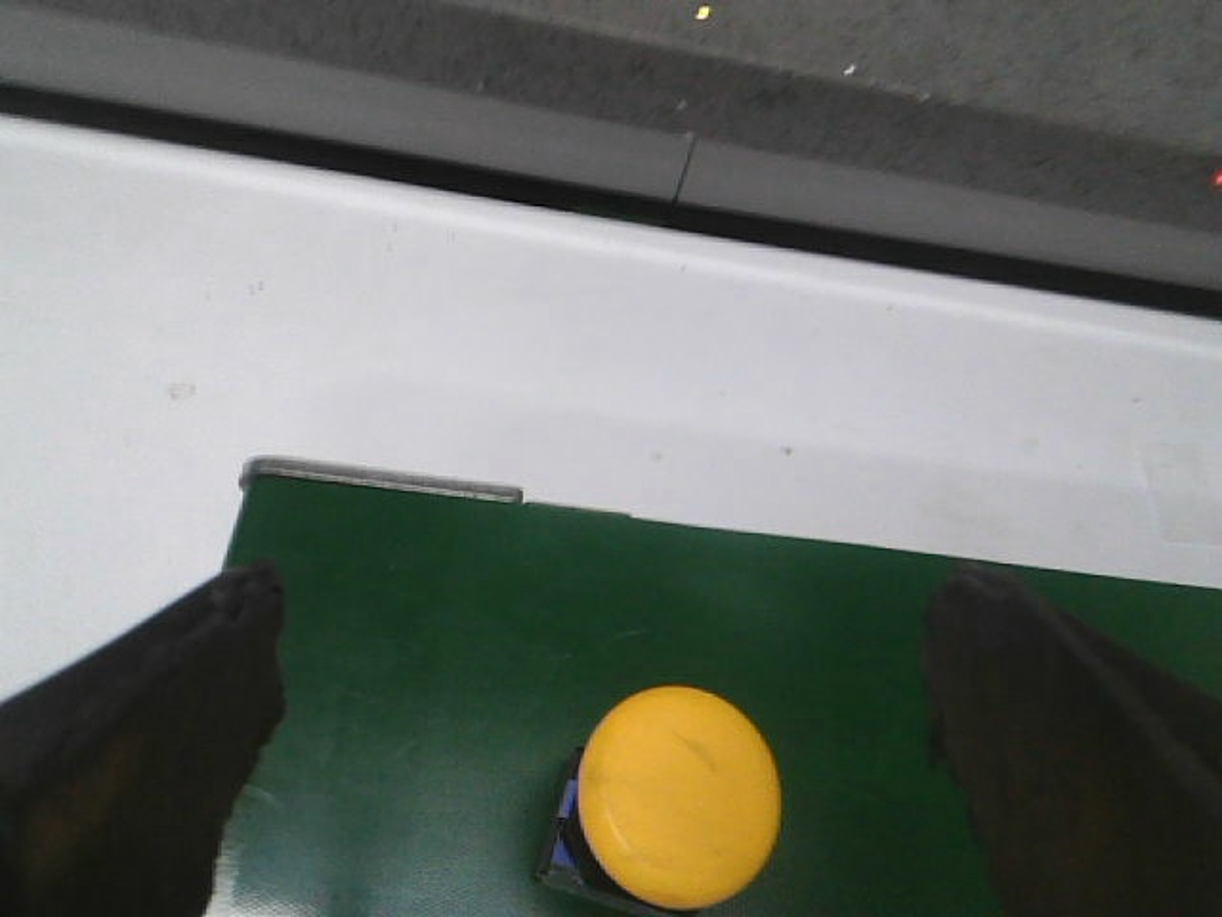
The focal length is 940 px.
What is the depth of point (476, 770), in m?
0.236
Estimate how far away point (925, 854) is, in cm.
24.3
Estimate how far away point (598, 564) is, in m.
0.267
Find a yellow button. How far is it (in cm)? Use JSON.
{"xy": [676, 778], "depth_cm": 17.9}
